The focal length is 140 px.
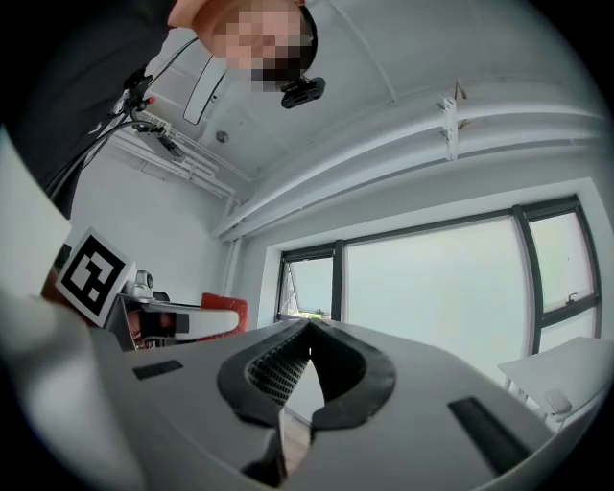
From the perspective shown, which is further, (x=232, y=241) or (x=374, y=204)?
(x=232, y=241)

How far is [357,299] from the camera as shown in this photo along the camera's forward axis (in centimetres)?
129.8

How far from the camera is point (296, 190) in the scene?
1.221m

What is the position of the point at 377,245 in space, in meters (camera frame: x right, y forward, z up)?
(0.668, 1.324, 0.008)

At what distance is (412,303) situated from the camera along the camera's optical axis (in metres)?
0.990

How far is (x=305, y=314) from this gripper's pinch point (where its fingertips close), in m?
1.937

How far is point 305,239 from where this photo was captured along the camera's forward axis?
5.082ft

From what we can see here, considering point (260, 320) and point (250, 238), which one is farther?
point (250, 238)

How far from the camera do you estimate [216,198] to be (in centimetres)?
239.4

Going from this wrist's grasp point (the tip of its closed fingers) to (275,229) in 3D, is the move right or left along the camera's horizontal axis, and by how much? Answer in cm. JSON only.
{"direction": "left", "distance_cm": 41.9}

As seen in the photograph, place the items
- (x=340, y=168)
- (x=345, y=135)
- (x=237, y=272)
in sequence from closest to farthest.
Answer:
(x=340, y=168), (x=345, y=135), (x=237, y=272)

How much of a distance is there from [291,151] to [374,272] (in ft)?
6.875

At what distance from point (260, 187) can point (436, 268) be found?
2569 mm

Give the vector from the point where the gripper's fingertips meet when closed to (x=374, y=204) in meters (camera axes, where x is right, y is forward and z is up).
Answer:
(0.539, 0.976, 0.382)

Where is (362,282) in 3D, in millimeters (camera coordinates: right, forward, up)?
(515, 1318, -350)

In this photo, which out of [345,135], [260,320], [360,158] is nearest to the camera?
[360,158]

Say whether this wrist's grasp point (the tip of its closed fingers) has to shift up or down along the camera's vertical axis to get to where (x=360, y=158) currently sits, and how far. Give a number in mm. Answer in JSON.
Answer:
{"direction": "up", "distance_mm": 638}

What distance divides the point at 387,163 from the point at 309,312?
1.822 m

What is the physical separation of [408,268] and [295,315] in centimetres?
155.1

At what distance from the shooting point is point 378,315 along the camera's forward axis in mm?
1134

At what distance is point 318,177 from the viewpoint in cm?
107.9

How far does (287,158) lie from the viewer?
2135mm

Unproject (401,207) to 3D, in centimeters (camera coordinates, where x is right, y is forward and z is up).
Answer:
(67.8, 93.5, 27.8)

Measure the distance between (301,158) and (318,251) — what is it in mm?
1212

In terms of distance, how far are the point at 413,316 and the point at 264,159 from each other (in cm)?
292.1

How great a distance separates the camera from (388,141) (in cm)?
63.9

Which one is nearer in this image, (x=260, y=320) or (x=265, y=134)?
(x=260, y=320)
